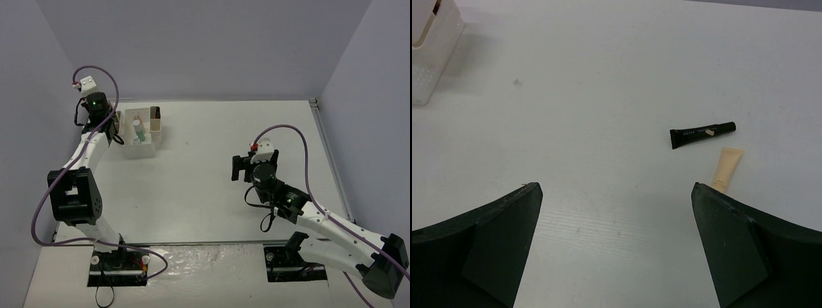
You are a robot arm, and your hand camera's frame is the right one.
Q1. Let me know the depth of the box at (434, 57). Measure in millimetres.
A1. 398 mm or so.

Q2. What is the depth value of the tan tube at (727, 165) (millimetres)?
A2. Roughly 349 mm from the viewpoint.

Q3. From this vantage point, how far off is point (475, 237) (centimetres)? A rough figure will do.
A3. Roughly 8 cm from the viewpoint.

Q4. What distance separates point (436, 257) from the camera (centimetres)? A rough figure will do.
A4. That's 6 cm.

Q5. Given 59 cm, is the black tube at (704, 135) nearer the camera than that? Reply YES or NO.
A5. YES

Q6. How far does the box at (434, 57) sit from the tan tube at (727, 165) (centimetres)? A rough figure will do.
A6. It's about 48 cm.

